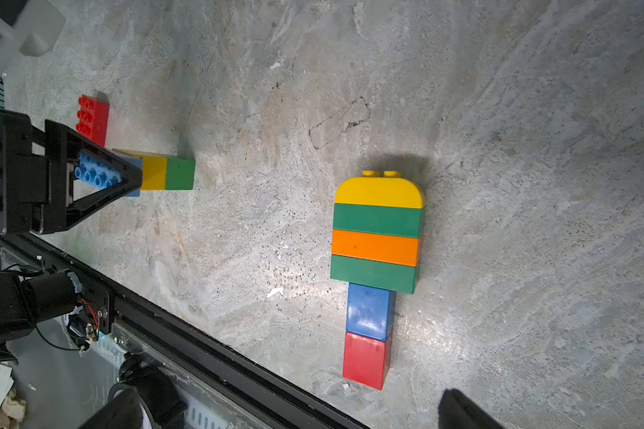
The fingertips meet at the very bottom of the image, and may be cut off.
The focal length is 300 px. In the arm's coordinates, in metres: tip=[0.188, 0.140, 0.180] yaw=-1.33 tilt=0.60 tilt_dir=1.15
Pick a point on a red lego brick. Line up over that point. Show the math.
Red lego brick: pixel (364, 356)
Spot straight below the gripper: (381, 290)
Error right in the picture ≈ -0.012 m
Error up in the picture ≈ -0.052 m
Picture right, in the arm's axes = (cos(yaw), sin(yaw)) = (cos(-1.33), sin(-1.33)) = (0.238, -0.971)
Picture up, in the arm's axes = (-sin(yaw), cos(yaw)) = (0.971, 0.238)
Move = error right · picture right + error up · picture up = -0.012 · (0.238, -0.971) + (-0.052) · (0.971, 0.238) = (-0.053, -0.001) m
New position = tip + move = (0.188, 0.140) + (-0.053, -0.001) = (0.135, 0.139) m
Length of the move = √((-0.053)² + (-0.001)²) = 0.053 m
Lined up before moving (within 0.02 m)? 0.053 ≥ 0.02, so no
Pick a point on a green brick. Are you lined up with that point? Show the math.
Green brick: pixel (371, 273)
Spot straight below the gripper: (381, 290)
Error right in the picture ≈ -0.009 m
Error up in the picture ≈ 0.011 m
Picture right, in the arm's axes = (cos(yaw), sin(yaw)) = (cos(-1.33), sin(-1.33)) = (0.238, -0.971)
Picture up, in the arm's axes = (-sin(yaw), cos(yaw)) = (0.971, 0.238)
Move = error right · picture right + error up · picture up = -0.009 · (0.238, -0.971) + 0.011 · (0.971, 0.238) = (0.009, 0.011) m
New position = tip + move = (0.188, 0.140) + (0.009, 0.011) = (0.197, 0.151) m
Length of the move = √(0.009² + 0.011²) = 0.014 m
Lined up (within 0.02 m)? 0.014 < 0.02, so yes
